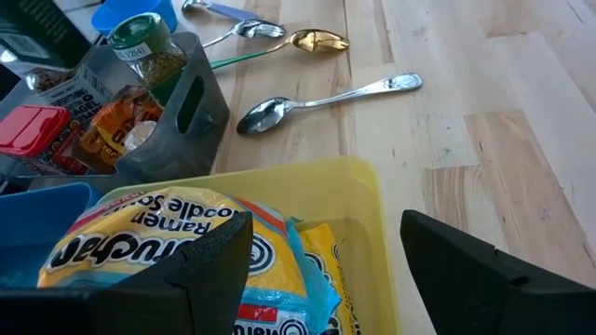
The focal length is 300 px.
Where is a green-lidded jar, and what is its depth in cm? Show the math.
Pixel: (140, 40)
Edge pixels: (134, 71), (171, 39)
Apparent size = √((171 - 134)² + (71 - 39)²) = 49 px
Actual size ≈ 3.9 cm
Depth = focal length · actual size / apparent size = 300 · 3.9 / 49 = 23.9 cm
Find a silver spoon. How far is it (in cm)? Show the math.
Pixel: (267, 113)
Edge pixels: (238, 123), (416, 73)
Apparent size = √((416 - 238)² + (123 - 73)²) = 185 px
Actual size ≈ 17.5 cm
Depth = focal length · actual size / apparent size = 300 · 17.5 / 185 = 28.4 cm
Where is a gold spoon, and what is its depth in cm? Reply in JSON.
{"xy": [311, 40], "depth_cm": 33.1}
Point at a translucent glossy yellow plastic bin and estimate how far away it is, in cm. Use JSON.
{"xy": [323, 191], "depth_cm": 19.6}
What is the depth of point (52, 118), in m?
0.24
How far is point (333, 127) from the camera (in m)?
0.28
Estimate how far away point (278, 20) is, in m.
0.40
